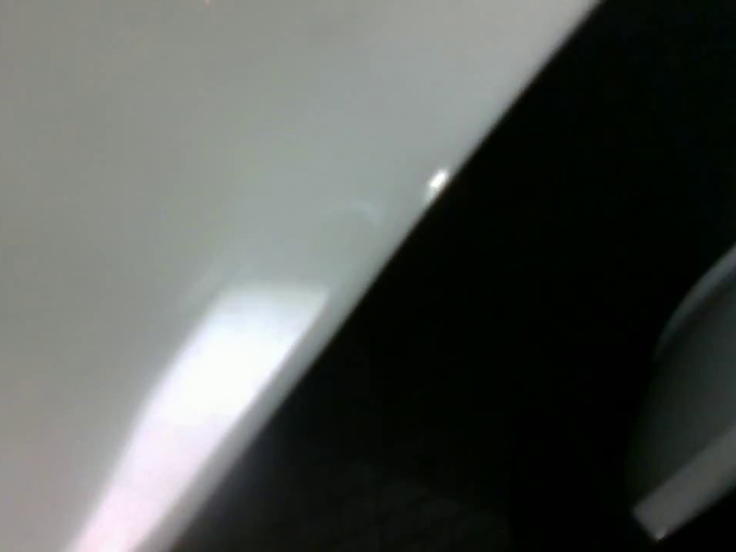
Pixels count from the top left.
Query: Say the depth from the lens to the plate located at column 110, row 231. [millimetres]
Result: 79 mm
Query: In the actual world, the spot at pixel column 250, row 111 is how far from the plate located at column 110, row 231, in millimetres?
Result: 21 mm
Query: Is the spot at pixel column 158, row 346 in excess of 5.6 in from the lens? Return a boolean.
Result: false
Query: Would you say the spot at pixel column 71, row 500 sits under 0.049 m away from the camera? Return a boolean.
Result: false
